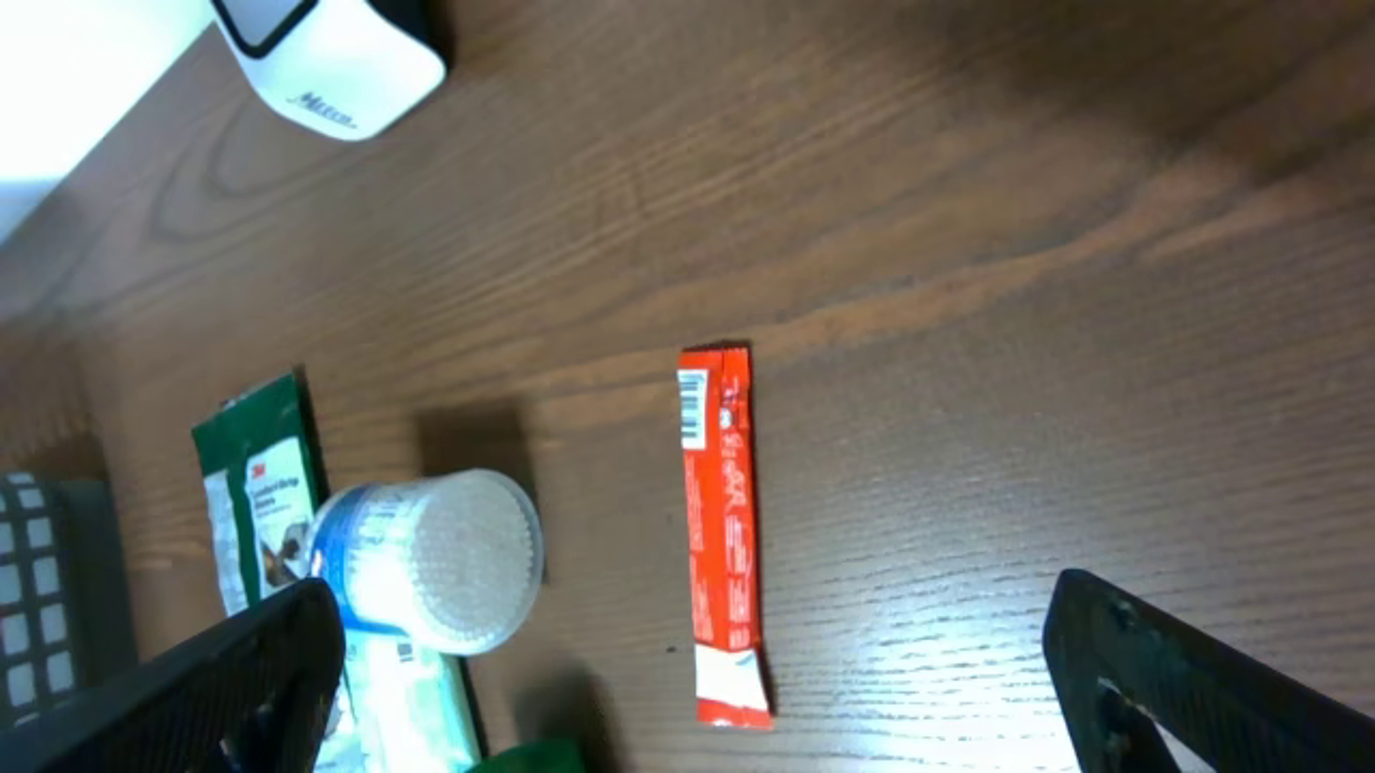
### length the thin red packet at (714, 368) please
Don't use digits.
One hundred fifty-eight millimetres

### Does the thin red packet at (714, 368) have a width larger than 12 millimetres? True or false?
True

